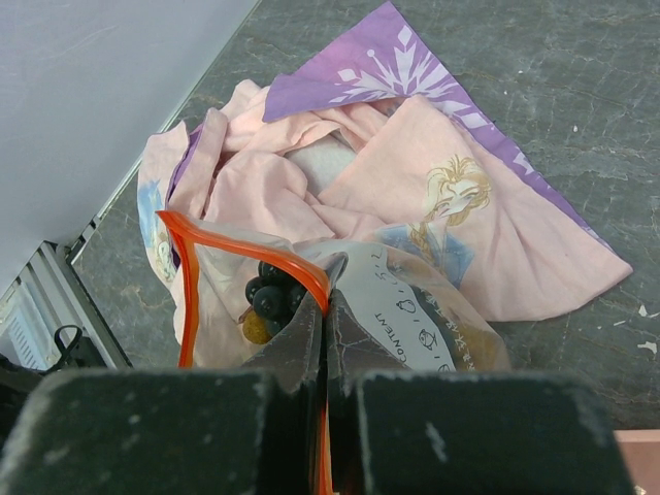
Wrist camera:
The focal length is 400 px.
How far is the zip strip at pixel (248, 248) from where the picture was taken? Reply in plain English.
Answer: Measured from the camera, the zip strip at pixel (248, 248) is 5.2 inches away.
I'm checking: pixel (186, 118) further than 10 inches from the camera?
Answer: yes
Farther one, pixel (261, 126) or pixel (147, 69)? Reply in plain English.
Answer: Of the pair pixel (261, 126) and pixel (147, 69), the one farther out is pixel (147, 69).
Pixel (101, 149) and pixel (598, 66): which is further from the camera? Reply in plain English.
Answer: As for pixel (101, 149) and pixel (598, 66), the farther away is pixel (101, 149).
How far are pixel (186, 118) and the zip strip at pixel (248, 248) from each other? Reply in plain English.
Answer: The segment joining pixel (186, 118) and the zip strip at pixel (248, 248) has a length of 20.4 inches.
